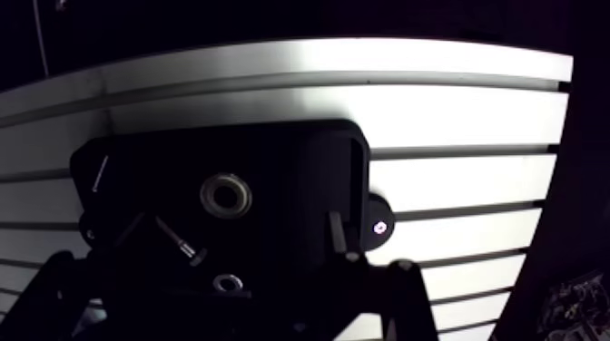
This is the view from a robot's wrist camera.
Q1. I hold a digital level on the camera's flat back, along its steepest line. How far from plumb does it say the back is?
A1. 64°

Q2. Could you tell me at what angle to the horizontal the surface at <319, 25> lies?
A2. 0°

